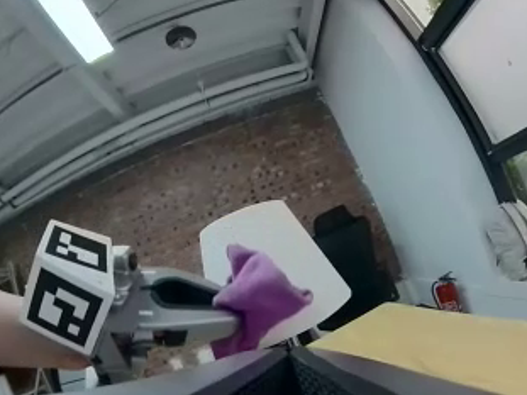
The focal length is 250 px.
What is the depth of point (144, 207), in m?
2.28
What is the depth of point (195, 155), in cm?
238.6
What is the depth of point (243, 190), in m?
2.37
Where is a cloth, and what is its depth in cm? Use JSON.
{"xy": [258, 294], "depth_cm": 24.4}
